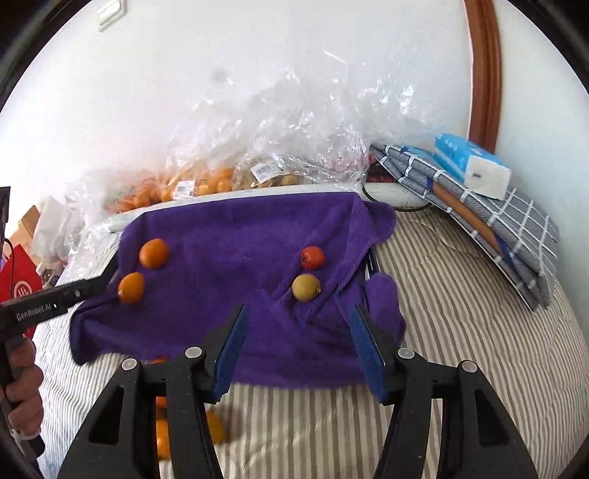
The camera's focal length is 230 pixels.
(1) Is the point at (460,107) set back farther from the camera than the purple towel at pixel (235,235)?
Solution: Yes.
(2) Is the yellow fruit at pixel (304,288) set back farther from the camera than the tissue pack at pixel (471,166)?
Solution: No.
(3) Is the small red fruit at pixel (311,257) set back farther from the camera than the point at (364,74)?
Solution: No.
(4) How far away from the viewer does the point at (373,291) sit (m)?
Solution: Maybe 0.174 m.
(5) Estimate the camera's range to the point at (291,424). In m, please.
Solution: Looks like 0.130 m.
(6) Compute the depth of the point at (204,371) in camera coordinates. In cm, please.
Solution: Depth: 6.9 cm.
